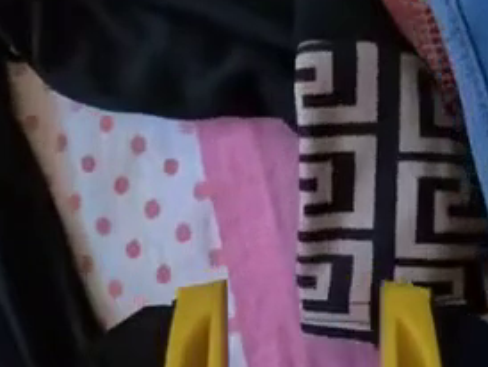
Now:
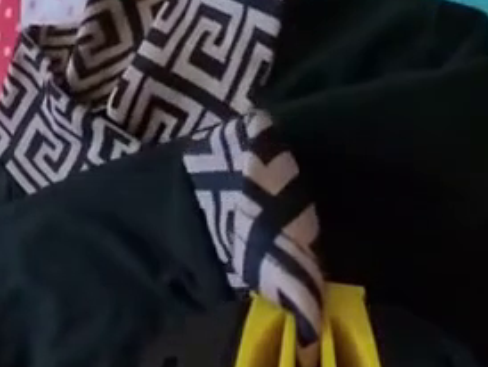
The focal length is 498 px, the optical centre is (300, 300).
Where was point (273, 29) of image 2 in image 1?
out of view
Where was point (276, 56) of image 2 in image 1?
out of view
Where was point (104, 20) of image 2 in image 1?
out of view
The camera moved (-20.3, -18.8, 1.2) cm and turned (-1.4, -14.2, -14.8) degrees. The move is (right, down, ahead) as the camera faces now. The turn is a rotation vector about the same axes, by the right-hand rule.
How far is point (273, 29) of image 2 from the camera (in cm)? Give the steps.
Same point in image 1: out of view, so can't triangulate
Depth ≈ 23.6 cm
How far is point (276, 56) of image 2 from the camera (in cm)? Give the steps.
Same point in image 1: out of view, so can't triangulate
Depth ≈ 24.3 cm
